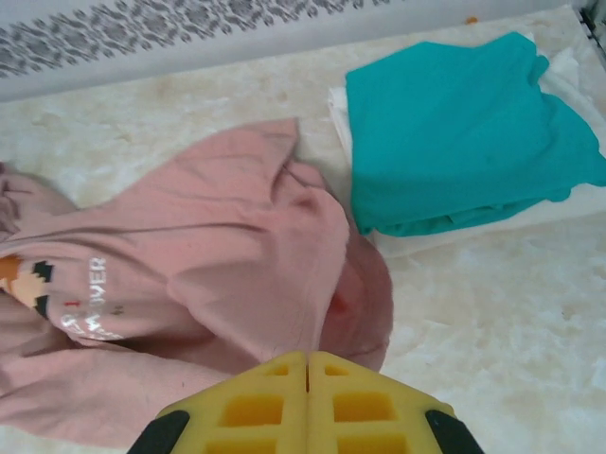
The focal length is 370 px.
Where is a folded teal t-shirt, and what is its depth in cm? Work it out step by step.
Location: (454, 123)
Edge pixels: (353, 152), (574, 111)
Span in pixels = √((574 − 353)² + (152 − 111)²) = 225 px
Real span ≈ 18.9 cm
Depth = focal length × real span ÷ span in pixels = 370 × 18.9 ÷ 225 = 31.1 cm
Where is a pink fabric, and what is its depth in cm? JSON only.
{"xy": [208, 255], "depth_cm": 36.8}
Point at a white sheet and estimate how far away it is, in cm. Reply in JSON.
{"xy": [568, 71], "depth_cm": 38.6}
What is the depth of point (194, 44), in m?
0.520
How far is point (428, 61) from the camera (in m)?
0.369
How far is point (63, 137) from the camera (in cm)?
53.0
